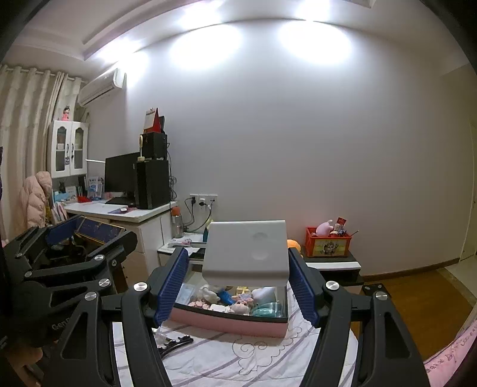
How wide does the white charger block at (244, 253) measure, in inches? 1.9 in
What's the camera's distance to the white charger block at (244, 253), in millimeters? 100 mm
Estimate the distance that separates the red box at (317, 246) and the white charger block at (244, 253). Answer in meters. 1.243 m
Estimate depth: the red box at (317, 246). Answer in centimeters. 117.1 cm
